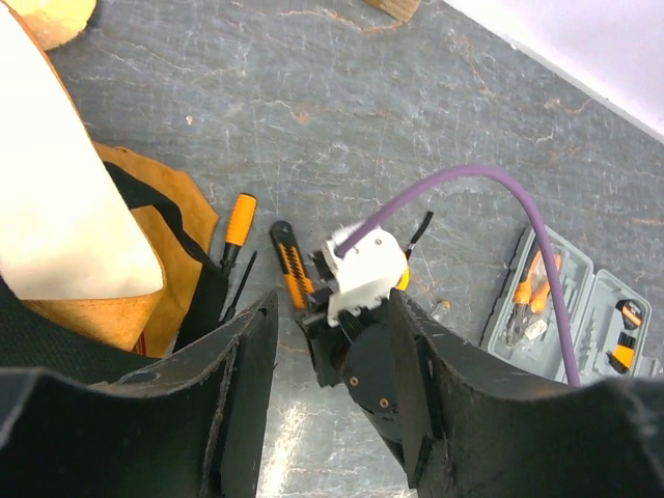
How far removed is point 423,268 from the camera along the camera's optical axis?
20.06 inches

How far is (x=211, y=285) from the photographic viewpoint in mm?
401

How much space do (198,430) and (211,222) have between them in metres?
0.365

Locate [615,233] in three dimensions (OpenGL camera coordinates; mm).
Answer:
(438, 26, -635)

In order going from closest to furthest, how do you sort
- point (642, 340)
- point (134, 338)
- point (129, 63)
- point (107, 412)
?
point (107, 412), point (134, 338), point (129, 63), point (642, 340)

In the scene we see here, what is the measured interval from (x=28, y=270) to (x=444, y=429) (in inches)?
8.31

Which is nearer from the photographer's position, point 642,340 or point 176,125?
point 176,125

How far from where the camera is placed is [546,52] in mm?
626

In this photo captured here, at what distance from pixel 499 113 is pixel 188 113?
1.393ft

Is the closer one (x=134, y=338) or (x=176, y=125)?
(x=134, y=338)

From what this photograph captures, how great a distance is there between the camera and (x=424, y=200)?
1.713ft

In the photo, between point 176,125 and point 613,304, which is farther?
point 613,304

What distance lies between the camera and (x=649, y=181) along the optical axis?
0.680 m

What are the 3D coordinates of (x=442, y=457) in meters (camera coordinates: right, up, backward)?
(0.020, -0.040, -0.078)

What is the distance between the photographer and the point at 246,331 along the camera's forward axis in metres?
0.105

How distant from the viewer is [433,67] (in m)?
0.555

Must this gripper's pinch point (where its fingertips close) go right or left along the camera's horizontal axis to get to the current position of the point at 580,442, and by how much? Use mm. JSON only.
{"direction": "right", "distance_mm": 26}

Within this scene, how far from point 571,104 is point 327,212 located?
45.5 centimetres

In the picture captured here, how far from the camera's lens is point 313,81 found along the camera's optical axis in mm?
491

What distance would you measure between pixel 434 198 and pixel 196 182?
29.1 cm

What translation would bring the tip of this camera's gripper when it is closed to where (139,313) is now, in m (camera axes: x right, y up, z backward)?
(-0.101, -0.013, -0.060)

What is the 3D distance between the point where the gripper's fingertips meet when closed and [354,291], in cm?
14.0

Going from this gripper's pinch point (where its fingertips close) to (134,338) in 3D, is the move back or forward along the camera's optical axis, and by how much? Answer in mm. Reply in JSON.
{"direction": "forward", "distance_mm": 60}

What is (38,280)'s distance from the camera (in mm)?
197

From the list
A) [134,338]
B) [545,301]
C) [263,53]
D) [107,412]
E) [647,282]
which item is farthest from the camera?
[647,282]

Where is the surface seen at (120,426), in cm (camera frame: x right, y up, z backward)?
(-2.6, -2.1, -4.7)

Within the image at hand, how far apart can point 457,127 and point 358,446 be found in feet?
1.396
